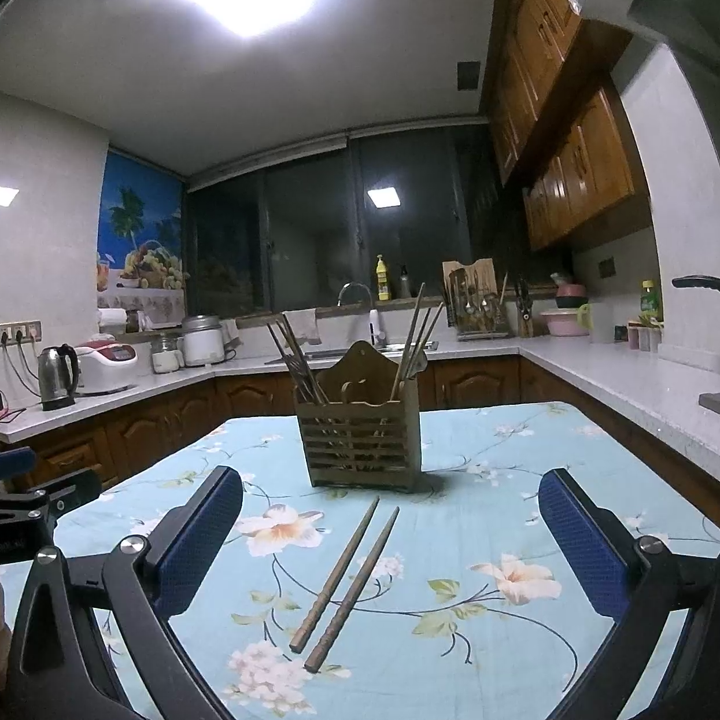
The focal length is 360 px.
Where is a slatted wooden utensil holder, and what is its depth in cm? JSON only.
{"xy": [362, 438], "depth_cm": 42.5}
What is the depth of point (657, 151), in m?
0.590
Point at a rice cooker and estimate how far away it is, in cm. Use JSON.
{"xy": [202, 336], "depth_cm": 187.3}
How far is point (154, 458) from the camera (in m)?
1.161
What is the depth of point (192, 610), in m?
0.207
